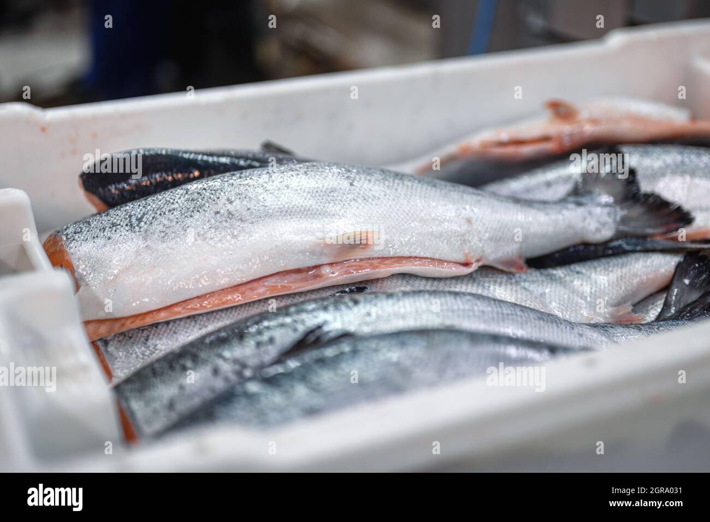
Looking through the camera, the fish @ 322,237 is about 34.1 in away.
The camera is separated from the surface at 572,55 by 49.0 in.
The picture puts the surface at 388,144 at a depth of 47.0 in.
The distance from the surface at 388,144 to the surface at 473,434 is 23.7 in.
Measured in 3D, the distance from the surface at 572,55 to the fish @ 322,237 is 21.5 in.
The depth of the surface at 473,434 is 25.7 in.
